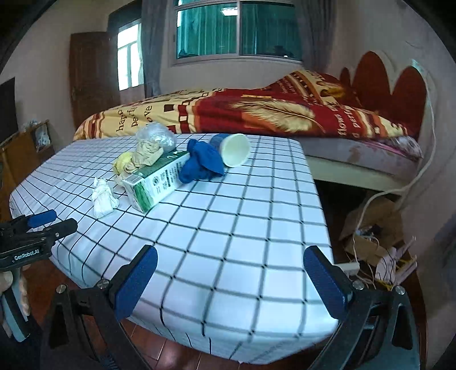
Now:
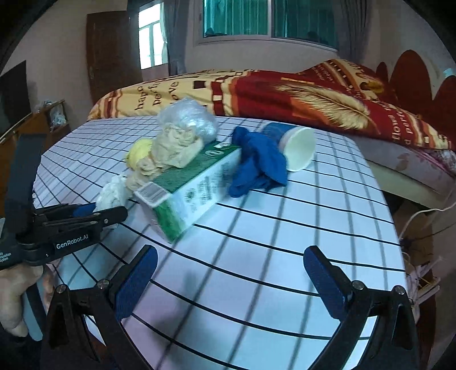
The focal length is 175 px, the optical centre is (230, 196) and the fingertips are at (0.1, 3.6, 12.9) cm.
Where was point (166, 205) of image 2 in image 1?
[140, 184]
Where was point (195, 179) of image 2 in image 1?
[158, 171]
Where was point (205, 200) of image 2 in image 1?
[166, 186]
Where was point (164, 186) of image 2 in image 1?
[140, 175]
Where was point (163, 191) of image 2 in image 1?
[139, 178]
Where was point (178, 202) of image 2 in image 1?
[148, 184]
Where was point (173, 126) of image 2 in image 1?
[145, 141]
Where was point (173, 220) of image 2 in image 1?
[145, 195]
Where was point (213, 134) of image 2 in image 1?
[172, 145]
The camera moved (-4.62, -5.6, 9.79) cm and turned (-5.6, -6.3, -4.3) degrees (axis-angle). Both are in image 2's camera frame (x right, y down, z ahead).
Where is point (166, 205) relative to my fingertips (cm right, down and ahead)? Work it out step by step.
Match in image 1: (140, 184)
Lens distortion: too large to triangulate
Estimated depth ≈ 14.4 cm
Right of the camera ≈ -5.5 cm
Down from the camera ≈ 0.7 cm
Offset = (right, down, depth) − fingertips = (-5.5, 0.7, 14.4) − (0.1, 3.6, 12.9) = (-5.6, -2.9, 1.5) cm
Between the fingers? no
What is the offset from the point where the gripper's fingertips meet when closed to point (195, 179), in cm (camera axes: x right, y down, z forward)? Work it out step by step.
Match in image 1: (158, 171)
Lens distortion: too large to triangulate
Estimated depth ≈ 16.3 cm
Right of the camera = (x − centre x) × depth ÷ focal length = (195 − 230) × 16.3 ÷ 175 = -3.3 cm
Down from the camera = (y − centre y) × depth ÷ focal length = (179 − 196) × 16.3 ÷ 175 = -1.6 cm
Offset = (right, down, depth) − fingertips = (-3.3, -1.6, 16.3) − (0.1, 3.6, 12.9) = (-3.4, -5.2, 3.4) cm
Between the fingers? no
